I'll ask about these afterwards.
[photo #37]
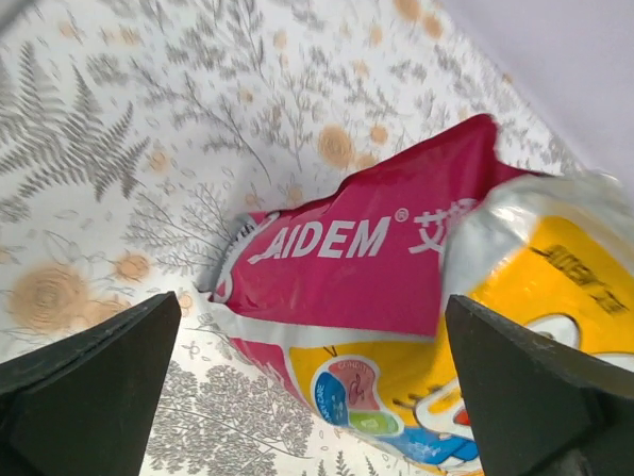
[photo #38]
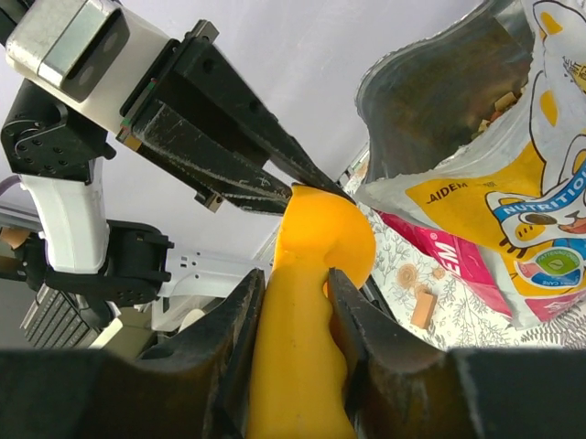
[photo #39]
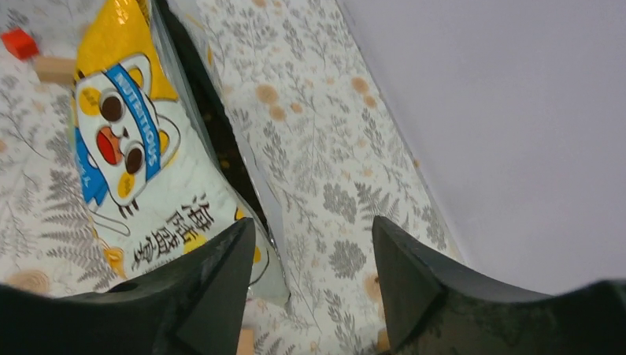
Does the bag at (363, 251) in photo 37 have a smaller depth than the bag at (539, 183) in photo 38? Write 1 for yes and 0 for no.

1

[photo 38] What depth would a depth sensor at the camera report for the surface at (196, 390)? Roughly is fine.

about 5 cm

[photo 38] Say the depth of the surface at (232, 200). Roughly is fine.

about 27 cm

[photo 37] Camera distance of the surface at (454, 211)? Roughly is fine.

about 19 cm

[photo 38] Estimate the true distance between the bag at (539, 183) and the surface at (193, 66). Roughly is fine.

about 24 cm

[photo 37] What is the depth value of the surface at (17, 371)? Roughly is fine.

about 8 cm

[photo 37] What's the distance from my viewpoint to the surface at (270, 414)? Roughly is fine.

about 36 cm

